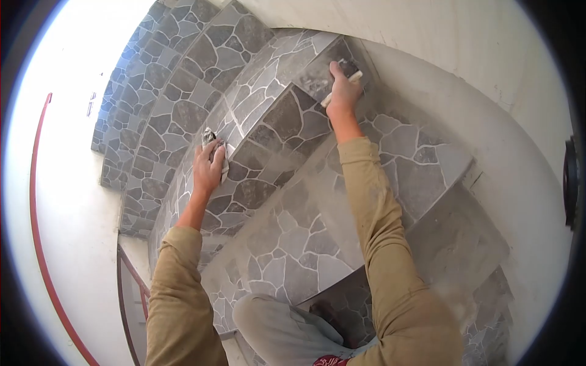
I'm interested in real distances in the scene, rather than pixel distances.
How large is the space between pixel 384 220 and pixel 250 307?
1.099 feet

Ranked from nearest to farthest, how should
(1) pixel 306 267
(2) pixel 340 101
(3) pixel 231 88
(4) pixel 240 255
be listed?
1. (2) pixel 340 101
2. (1) pixel 306 267
3. (3) pixel 231 88
4. (4) pixel 240 255

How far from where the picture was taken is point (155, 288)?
226mm

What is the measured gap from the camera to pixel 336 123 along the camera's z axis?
0.363 metres

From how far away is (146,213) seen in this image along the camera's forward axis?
80.7 centimetres

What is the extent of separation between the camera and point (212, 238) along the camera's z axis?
64.0 centimetres

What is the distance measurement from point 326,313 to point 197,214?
55.6 cm

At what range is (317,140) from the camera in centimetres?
53.5

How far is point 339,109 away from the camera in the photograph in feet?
1.132

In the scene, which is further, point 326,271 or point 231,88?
point 231,88

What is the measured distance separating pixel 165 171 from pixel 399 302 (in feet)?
2.982

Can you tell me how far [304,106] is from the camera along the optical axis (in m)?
0.435

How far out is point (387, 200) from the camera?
0.301m

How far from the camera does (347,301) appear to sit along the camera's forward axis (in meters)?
0.569

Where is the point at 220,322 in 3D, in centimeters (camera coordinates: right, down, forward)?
(-31.8, 62.4, 63.3)

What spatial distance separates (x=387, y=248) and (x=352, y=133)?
0.216m

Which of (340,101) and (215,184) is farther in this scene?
(215,184)

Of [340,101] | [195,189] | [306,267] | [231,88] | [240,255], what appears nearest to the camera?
[340,101]

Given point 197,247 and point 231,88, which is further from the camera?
point 231,88

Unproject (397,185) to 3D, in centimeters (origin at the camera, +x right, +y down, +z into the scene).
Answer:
(24.5, 0.3, 38.9)

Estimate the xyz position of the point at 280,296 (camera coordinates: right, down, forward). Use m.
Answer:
(-0.032, 0.339, 0.497)

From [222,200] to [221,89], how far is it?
1.341ft

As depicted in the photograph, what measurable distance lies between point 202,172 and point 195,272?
232 mm
